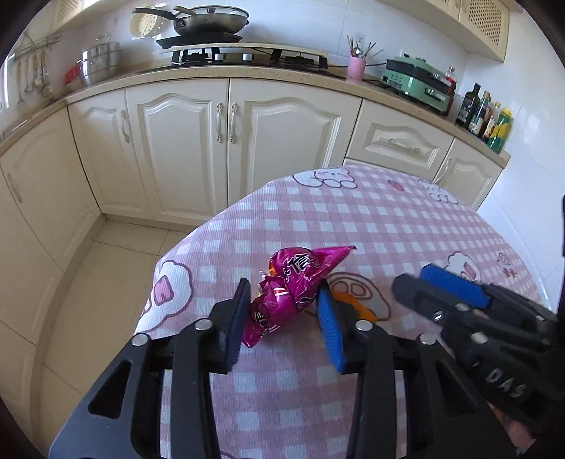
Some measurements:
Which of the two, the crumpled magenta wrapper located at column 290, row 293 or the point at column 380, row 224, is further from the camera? The point at column 380, row 224
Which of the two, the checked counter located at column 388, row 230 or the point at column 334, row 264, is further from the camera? The checked counter located at column 388, row 230
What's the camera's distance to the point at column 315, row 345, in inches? 4.7 in
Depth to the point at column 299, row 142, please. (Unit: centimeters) 66.5 cm
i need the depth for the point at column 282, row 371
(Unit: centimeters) 10.6 cm
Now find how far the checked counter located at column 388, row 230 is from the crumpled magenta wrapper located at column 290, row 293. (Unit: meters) 0.141 m
